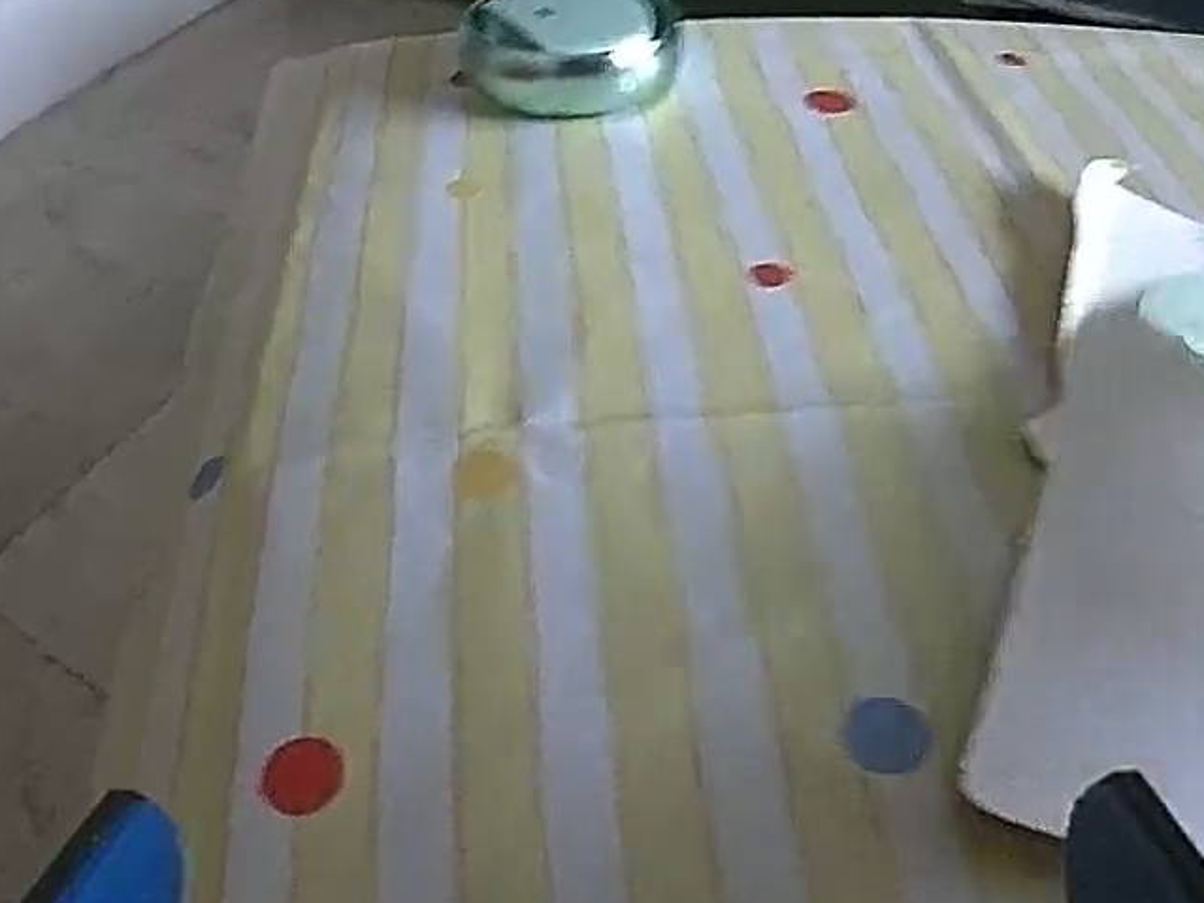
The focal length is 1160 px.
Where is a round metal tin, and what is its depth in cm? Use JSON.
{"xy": [569, 51], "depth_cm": 32.0}
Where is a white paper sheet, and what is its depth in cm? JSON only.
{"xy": [1191, 617], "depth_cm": 20.2}
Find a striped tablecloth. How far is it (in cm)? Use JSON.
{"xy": [588, 391], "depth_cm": 24.9}
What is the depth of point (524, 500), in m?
0.228
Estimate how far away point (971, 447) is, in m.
0.236
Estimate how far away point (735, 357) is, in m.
0.256
